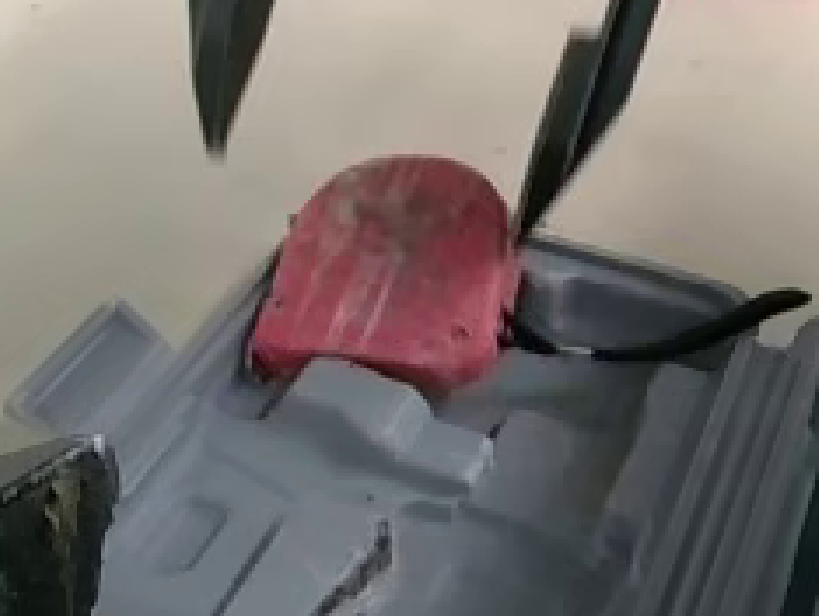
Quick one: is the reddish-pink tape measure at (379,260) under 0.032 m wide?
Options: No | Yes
No
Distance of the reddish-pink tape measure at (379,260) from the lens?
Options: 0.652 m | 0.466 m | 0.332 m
0.332 m
